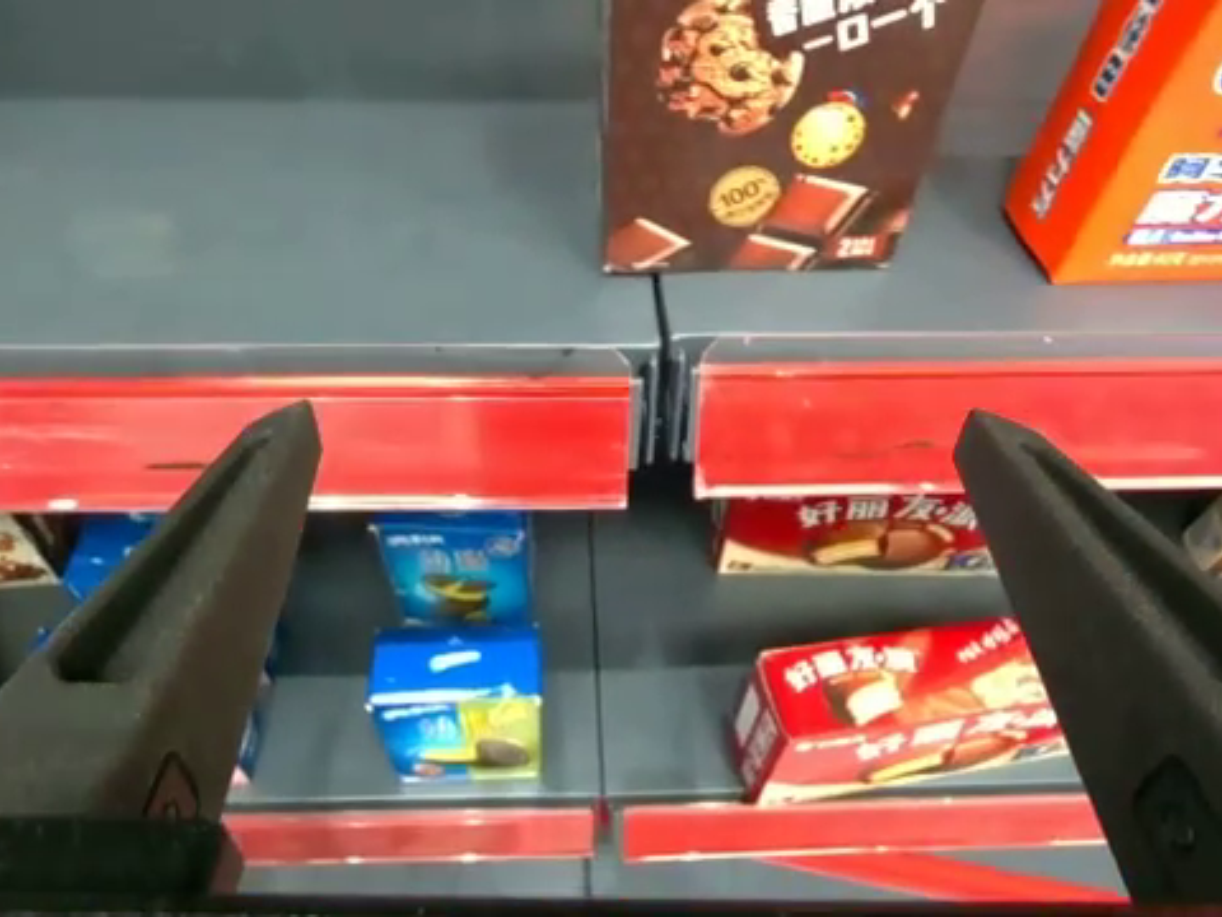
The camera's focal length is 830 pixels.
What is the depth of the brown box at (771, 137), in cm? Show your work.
Physical span ~ 9.0 cm
Edge pixels: (602, 137), (935, 137)
Span in the image = 935 - 602 = 333 px
Depth = focal length * physical span / span in the image = 830 * 9.0 / 333 = 22.4 cm
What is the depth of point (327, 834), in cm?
53.9
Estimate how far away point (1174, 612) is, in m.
0.09
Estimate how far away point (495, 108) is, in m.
0.31
